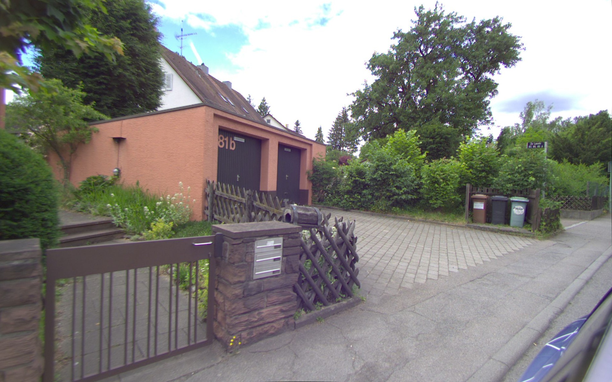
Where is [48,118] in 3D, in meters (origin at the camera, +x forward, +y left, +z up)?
(7.96, 6.37, 1.66)

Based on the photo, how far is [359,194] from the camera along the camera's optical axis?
11703mm

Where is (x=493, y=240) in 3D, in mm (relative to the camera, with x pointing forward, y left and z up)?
(8042, -4872, -1309)

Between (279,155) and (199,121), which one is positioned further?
(279,155)

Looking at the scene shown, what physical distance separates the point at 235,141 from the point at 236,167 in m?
0.66

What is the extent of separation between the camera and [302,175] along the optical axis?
40.5 ft

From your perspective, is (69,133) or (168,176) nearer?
(168,176)

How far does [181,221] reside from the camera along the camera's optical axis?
6765 millimetres

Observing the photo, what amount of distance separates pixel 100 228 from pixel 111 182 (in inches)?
75.1

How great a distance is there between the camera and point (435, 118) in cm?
1852

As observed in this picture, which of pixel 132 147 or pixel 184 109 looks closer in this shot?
pixel 184 109

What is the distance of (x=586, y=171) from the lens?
58.4ft

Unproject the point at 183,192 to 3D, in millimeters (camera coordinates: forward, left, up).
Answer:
(7076, 2640, -114)

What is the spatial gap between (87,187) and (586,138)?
93.1ft

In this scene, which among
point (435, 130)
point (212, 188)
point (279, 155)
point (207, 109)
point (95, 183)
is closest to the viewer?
point (212, 188)

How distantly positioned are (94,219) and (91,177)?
6.13 ft

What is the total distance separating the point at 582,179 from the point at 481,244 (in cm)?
1506

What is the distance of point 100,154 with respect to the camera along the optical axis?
27.3ft

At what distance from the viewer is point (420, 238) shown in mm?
7672

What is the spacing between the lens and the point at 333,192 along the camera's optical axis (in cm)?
1240

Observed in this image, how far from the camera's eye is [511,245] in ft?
25.2

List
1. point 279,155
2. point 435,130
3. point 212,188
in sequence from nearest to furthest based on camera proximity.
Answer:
1. point 212,188
2. point 279,155
3. point 435,130

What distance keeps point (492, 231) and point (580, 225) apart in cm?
545
